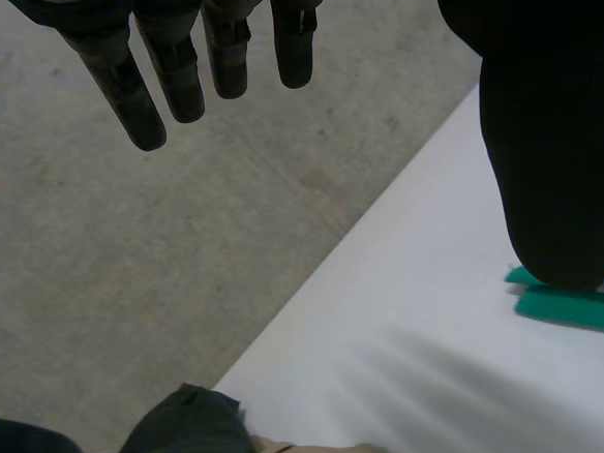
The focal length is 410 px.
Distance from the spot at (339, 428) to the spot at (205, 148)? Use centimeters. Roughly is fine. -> 47 cm.
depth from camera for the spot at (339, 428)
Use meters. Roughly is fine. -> 0.32 m.
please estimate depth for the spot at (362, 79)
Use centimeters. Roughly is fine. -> 72 cm.
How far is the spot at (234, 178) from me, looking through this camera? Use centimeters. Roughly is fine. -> 66 cm.
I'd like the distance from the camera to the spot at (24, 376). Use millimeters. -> 572 mm.
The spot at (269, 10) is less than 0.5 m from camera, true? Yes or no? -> No.
